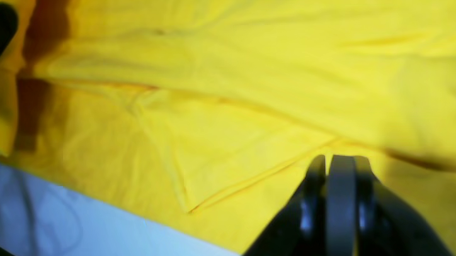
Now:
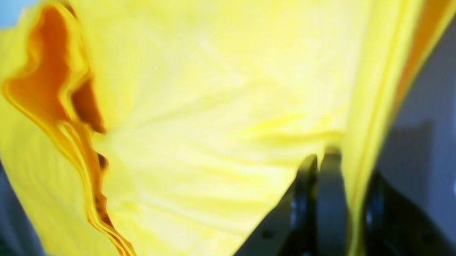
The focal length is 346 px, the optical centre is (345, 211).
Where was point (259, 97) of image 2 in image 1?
[378, 3]
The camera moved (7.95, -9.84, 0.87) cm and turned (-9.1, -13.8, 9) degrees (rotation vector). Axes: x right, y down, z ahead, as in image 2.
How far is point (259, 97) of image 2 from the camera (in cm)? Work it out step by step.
In image 1: (378, 3)
Lens distortion: small
Corrected for the turn = (378, 3) rotated by (9.1, 13.8, -9) degrees = (431, -103)
Shift in y = -103 - 97 = -200 px
Pixels from centre = -103 - 211 = -314 px
Depth = (focal length · move down - pixels from centre · move ahead) / shift = (346 · (-9.84) - (-314) · 0.87) / (-200) = (-3404.64 - (-273.18)) / (-200) = -3131.46 / (-200) = 15.7 cm
